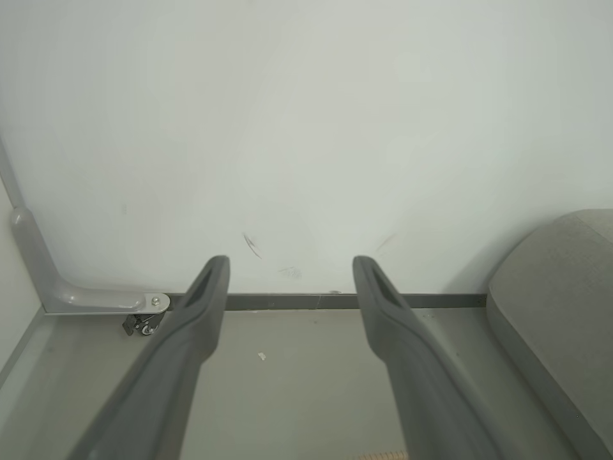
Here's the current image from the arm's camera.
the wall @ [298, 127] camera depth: 44 centimetres.
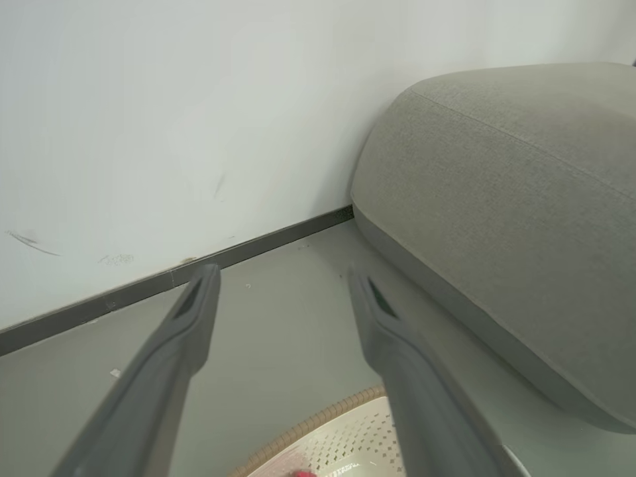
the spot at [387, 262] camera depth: 69 centimetres.
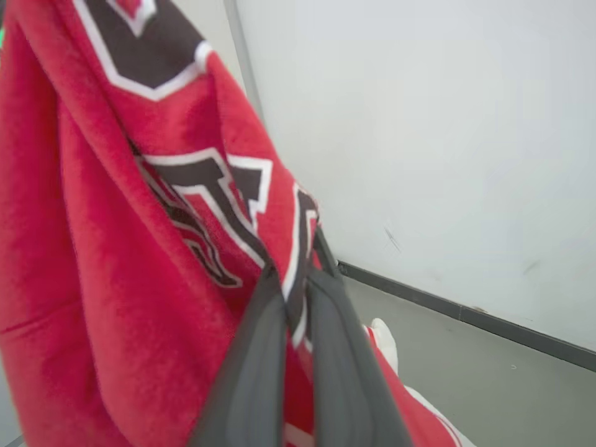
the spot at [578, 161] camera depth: 43 centimetres.
